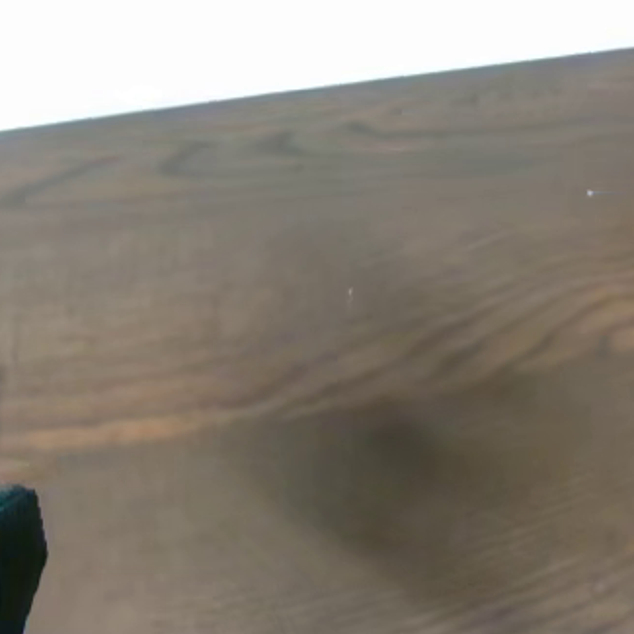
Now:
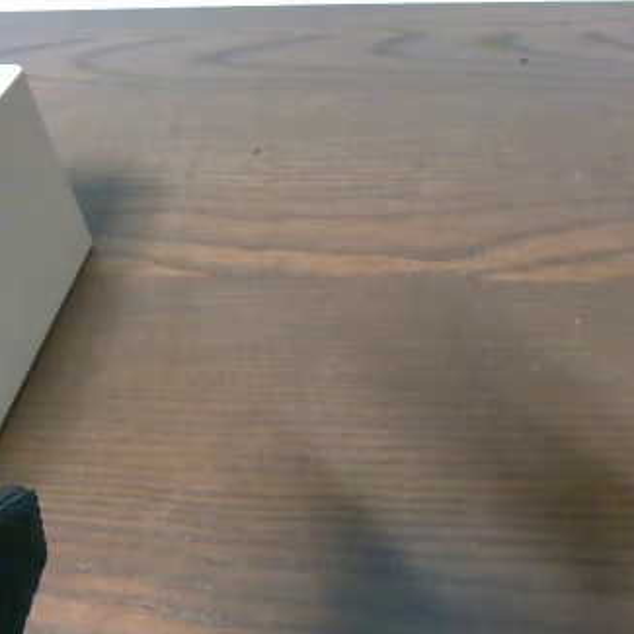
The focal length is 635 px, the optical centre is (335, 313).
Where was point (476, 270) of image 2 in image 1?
[276, 409]
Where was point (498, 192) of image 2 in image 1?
[287, 322]
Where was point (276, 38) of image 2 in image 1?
[69, 166]
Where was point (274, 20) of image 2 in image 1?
[64, 143]
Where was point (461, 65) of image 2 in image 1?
[244, 178]
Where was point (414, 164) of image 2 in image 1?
[215, 304]
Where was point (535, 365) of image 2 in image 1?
[327, 493]
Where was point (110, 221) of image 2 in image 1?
out of view
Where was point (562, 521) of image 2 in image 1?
[355, 626]
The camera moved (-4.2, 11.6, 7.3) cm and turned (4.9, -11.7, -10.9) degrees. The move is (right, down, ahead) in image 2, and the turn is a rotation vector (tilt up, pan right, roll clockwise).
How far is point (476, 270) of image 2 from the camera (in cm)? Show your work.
Same point in image 1: (276, 409)
Lens distortion: small
Without the rotation = (276, 409) rotated by (-4.9, 11.7, 10.9) degrees = (383, 464)
Disparity in y = 464 - 270 = 194 px
Pixels from centre = 464 - 313 = 151 px
Depth = (focal length * move down - pixels from centre * move ahead) / disparity = (635 * 11.6 - 151 * 7.3) / 194 = (7366 - 1102.3) / 194 = 6263.7 / 194 = 32.3 cm
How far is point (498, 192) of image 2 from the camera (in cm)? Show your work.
Same point in image 1: (287, 322)
Lens distortion: small
Without the rotation = (287, 322) rotated by (-4.9, 11.7, 10.9) degrees = (411, 380)
Disparity in y = 380 - 192 = 188 px
Pixels from centre = 380 - 313 = 67 px
Depth = (focal length * move down - pixels from centre * move ahead) / disparity = (635 * 11.6 - 67 * 7.3) / 188 = (7366 - 489.1) / 188 = 6876.9 / 188 = 36.6 cm
